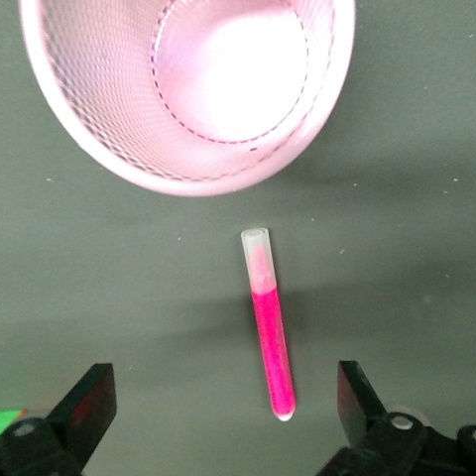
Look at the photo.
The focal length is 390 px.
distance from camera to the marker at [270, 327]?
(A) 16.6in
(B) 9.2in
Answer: (B)
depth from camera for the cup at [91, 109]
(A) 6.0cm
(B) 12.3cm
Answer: (B)
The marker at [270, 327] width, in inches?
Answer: 0.6in
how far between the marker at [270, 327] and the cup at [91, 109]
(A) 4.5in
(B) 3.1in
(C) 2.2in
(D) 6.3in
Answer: (D)
